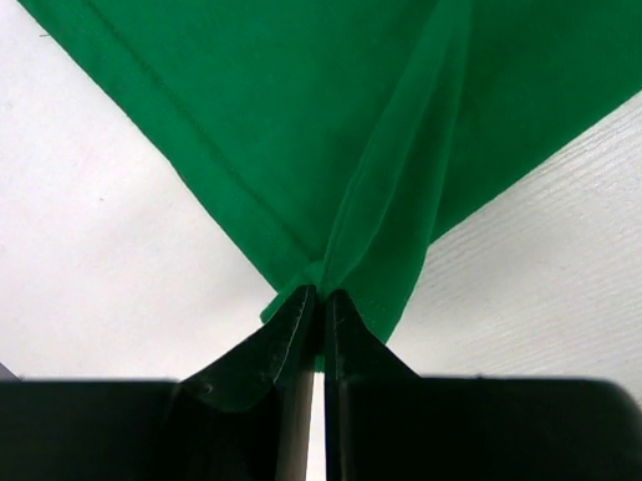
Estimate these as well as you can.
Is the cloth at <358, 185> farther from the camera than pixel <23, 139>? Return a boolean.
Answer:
False
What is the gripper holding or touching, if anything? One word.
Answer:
Cloth
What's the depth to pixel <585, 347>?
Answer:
189mm
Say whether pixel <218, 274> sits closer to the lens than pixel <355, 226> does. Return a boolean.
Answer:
False
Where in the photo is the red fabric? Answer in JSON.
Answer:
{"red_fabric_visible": false, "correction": "The fabric is green, and it fills much of the upper part of the photo."}
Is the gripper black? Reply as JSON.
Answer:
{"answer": "yes"}
